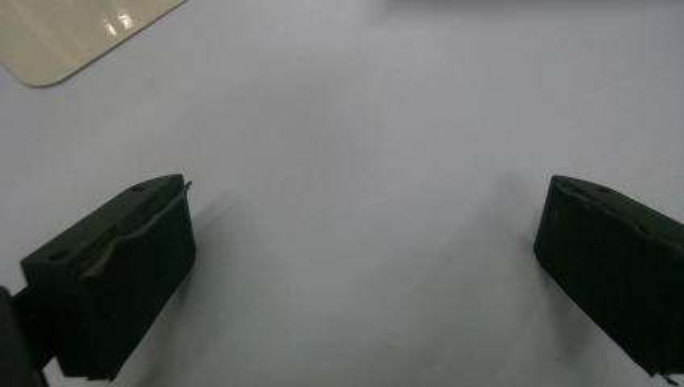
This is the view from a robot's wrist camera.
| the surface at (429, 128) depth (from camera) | 11.1 centimetres |
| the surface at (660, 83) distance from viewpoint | 11.9 centimetres |
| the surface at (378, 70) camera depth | 12.0 centimetres |
